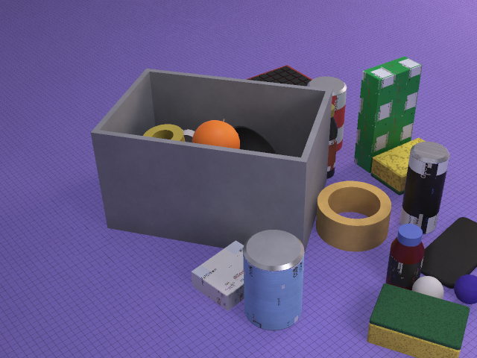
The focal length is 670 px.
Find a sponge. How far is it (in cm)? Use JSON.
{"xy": [417, 324], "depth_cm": 79.5}
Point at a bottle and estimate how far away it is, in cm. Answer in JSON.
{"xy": [405, 257], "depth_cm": 85.3}
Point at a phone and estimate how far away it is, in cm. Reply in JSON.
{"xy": [452, 253], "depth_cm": 94.2}
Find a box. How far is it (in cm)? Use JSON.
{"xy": [386, 108], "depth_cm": 105.7}
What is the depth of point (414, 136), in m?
1.21
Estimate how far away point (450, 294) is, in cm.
88.9
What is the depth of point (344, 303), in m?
0.88
